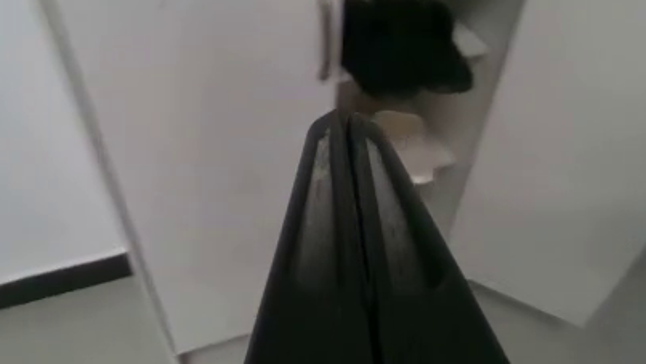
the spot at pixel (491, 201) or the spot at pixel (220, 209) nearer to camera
The spot at pixel (220, 209), it seems.
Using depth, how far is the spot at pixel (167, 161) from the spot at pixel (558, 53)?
Roughly 50.9 cm in a straight line.
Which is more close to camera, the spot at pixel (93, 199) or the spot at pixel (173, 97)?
The spot at pixel (173, 97).
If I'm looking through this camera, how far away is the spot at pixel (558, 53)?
Estimated at 67.8 cm.
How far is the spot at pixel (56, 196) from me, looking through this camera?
98.9 cm or so.
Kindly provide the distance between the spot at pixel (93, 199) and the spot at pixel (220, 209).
I get 45.1 cm.
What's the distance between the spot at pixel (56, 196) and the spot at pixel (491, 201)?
Best guess: 79.5 cm.
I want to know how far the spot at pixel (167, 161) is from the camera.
Its depth is about 60.5 cm.
